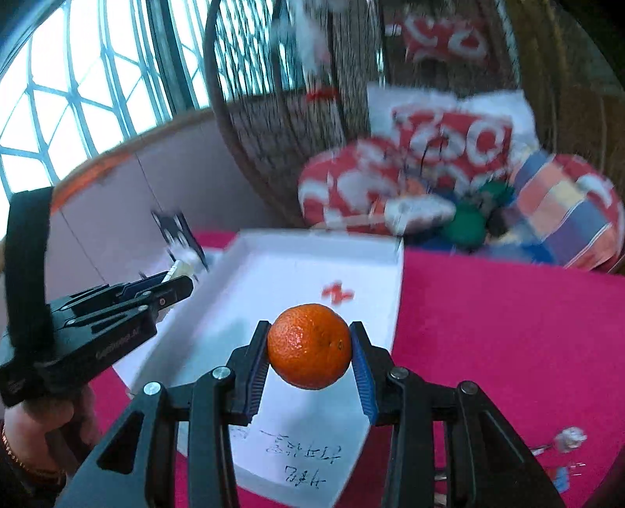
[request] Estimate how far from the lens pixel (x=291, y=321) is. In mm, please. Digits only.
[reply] 102
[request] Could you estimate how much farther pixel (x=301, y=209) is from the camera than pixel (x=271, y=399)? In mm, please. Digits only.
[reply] 213
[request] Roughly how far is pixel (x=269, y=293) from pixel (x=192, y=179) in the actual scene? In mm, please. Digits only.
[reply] 379
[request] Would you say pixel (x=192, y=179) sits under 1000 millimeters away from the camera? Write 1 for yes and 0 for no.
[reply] 1
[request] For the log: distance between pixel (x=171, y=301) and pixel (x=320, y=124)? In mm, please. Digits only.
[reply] 608
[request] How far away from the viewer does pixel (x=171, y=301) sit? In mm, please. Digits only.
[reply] 156
